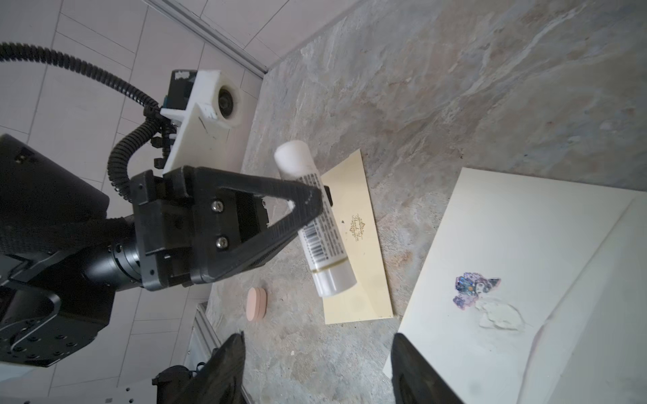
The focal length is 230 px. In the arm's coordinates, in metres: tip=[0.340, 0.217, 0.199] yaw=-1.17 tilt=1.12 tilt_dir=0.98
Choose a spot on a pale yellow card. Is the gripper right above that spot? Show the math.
Pale yellow card: pixel (364, 265)
Spot straight below the gripper: (459, 329)
Error right in the image ≈ -0.093 m
Error up in the image ≈ 0.068 m
Image right, in the arm's axes = (cos(yaw), sin(yaw)) = (cos(-1.17), sin(-1.17)) = (0.390, -0.921)
Image up, in the arm's axes = (-sin(yaw), cos(yaw)) = (0.921, 0.390)
Move = error right * image right + error up * image up = -0.093 * (0.390, -0.921) + 0.068 * (0.921, 0.390) = (0.026, 0.112) m
New position = tip + move = (0.340, 0.217) + (0.026, 0.112) = (0.366, 0.329) m
Distance to move = sqrt(0.026^2 + 0.112^2) = 0.115 m
Lined up (within 0.02 m)? 0.115 >= 0.02, so no
